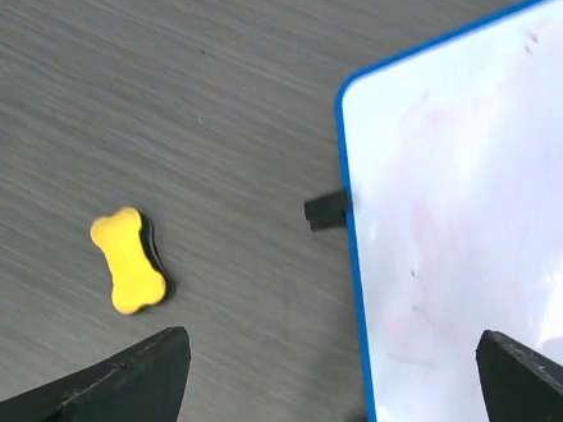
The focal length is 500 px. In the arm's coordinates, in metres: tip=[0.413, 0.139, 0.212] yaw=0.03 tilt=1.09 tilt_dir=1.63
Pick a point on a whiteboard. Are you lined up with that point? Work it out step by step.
Whiteboard: at (547, 169)
Spot straight below the gripper: (350, 369)
Offset right in the picture ≈ 0.106 m
Offset up in the picture ≈ 0.099 m
Picture right, in the arm's axes = (cos(yaw), sin(yaw)) = (cos(0.03), sin(0.03)) = (1.000, 0.030)
Picture up, in the arm's axes = (-sin(yaw), cos(yaw)) = (-0.030, 1.000)
Move = offset right × picture right + offset up × picture up = 0.106 × (1.000, 0.030) + 0.099 × (-0.030, 1.000) = (0.103, 0.102) m
Goal = tip + move = (0.413, 0.139) + (0.103, 0.102) = (0.516, 0.241) m
Distance to move = √(0.103² + 0.102²) = 0.145 m
Lined up (within 0.02 m)? 0.145 ≥ 0.02, so no
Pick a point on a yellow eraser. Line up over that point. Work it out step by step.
Yellow eraser: at (120, 233)
Spot straight below the gripper: (350, 369)
Offset right in the picture ≈ -0.159 m
Offset up in the picture ≈ 0.092 m
Picture right, in the arm's axes = (cos(yaw), sin(yaw)) = (cos(0.03), sin(0.03)) = (1.000, 0.030)
Picture up, in the arm's axes = (-sin(yaw), cos(yaw)) = (-0.030, 1.000)
Move = offset right × picture right + offset up × picture up = -0.159 × (1.000, 0.030) + 0.092 × (-0.030, 1.000) = (-0.162, 0.087) m
Goal = tip + move = (0.413, 0.139) + (-0.162, 0.087) = (0.251, 0.226) m
Distance to move = √((-0.162)² + 0.087²) = 0.184 m
Lined up before the move (within 0.02 m)? 0.184 ≥ 0.02, so no
